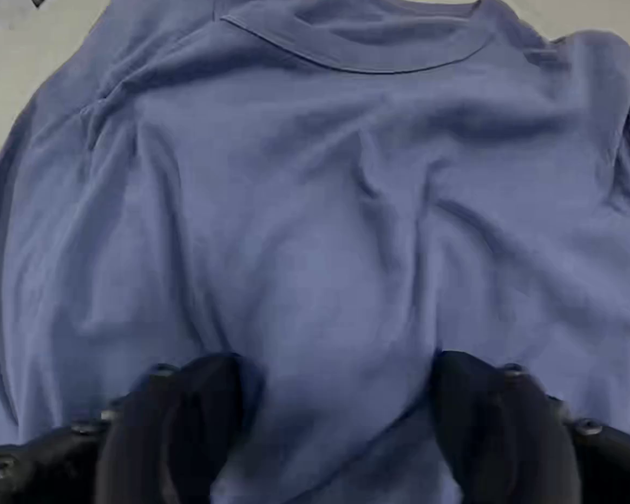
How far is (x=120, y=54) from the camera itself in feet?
0.427

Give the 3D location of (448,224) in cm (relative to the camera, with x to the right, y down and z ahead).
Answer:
(5.1, -1.0, 10.9)

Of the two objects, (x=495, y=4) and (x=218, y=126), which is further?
(x=495, y=4)

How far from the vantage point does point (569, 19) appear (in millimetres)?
137

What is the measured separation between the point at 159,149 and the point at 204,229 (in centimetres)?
3.8

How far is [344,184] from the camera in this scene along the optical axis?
98 mm

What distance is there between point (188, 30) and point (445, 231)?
0.163 metres

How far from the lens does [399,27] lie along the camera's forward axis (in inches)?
4.97

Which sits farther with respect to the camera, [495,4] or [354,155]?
[495,4]

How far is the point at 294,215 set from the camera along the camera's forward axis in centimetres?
9.6

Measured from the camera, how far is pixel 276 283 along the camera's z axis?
0.302ft

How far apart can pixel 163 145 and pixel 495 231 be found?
0.428 feet

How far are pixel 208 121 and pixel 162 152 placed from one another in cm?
2.1

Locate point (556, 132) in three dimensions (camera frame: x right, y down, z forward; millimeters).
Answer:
(116, -55, 110)

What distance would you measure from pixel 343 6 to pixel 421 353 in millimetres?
170

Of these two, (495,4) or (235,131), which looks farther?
(495,4)

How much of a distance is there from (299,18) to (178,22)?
7.1 cm

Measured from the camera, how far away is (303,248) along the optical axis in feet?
0.305

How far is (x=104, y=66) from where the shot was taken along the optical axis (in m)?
0.130

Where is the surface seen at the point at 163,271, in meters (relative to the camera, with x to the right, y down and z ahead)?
(-0.050, 0.007, 0.094)

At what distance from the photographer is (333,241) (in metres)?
0.093
